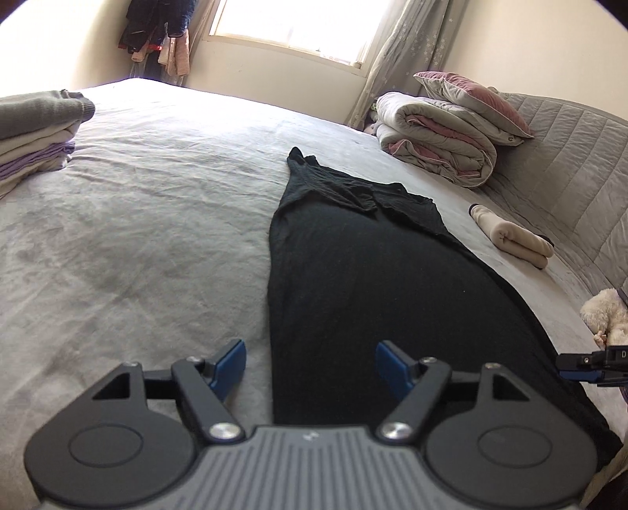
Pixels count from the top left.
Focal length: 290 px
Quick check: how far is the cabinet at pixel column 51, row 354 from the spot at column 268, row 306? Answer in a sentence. I can't spot any cabinet.
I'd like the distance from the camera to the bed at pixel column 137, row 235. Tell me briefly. Around 20.8 cm.
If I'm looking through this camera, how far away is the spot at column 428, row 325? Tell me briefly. Roughly 23.2 cm.
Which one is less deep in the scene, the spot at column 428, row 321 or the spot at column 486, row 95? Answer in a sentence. The spot at column 428, row 321 is closest.
